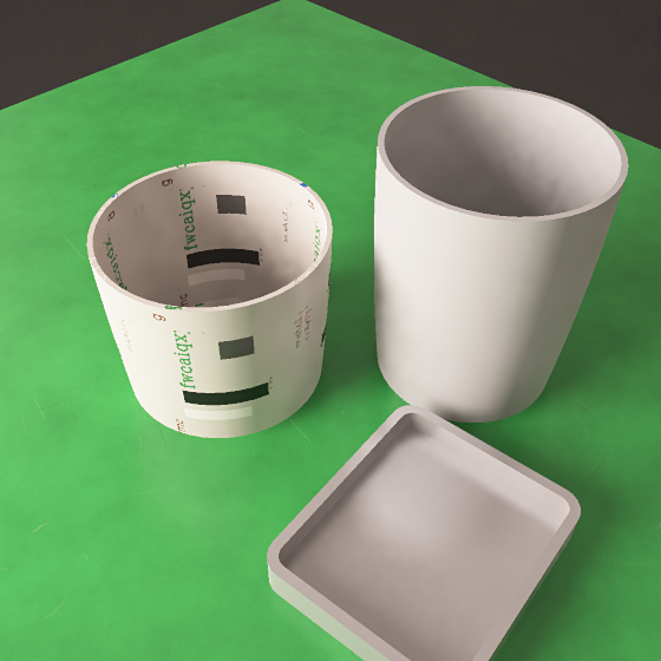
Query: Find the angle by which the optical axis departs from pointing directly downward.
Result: around 45 degrees
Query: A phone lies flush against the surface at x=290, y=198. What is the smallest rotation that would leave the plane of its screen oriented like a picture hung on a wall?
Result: around 1 degree
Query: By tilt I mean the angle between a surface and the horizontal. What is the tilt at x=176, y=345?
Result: around 88 degrees
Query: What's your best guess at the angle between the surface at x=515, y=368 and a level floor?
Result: around 86 degrees
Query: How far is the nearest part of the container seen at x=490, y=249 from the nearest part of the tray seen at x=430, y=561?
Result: around 1.1 centimeters
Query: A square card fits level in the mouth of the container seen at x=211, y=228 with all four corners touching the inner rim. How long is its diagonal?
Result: around 13.2 centimeters
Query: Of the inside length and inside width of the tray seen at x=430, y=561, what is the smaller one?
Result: around 10.8 centimeters
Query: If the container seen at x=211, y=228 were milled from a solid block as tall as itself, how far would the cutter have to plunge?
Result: around 10.9 centimeters
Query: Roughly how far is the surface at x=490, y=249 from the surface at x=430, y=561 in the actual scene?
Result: around 16.7 centimeters
